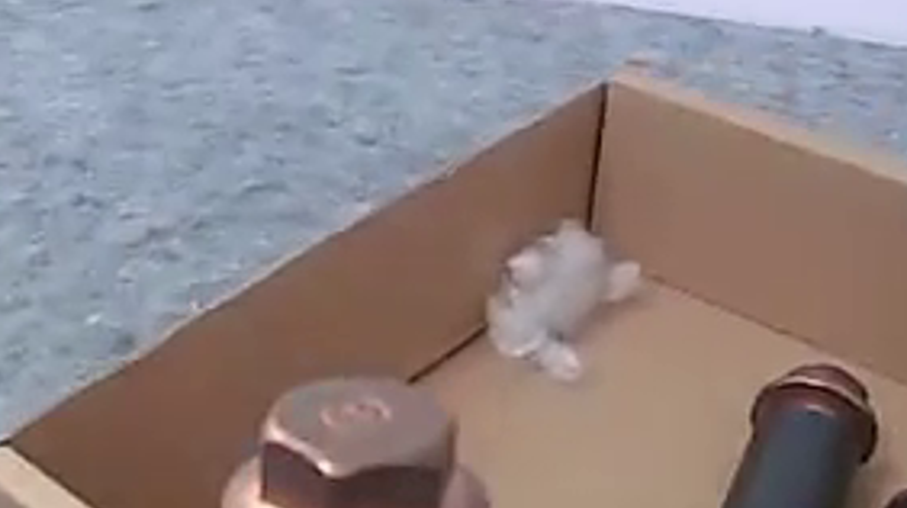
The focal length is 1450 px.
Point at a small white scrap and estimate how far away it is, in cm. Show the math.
Position in the image: (564, 274)
Edges: (519, 358), (596, 239)
Span in the image = √((596 − 519)² + (358 − 239)²) = 142 px
Actual span ≈ 2.8 cm
Distance = focal length × actual span ÷ span in the image = 1450 × 2.8 ÷ 142 = 28.6 cm
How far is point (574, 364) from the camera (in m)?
0.264
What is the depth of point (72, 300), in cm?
29.6
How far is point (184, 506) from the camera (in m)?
0.228
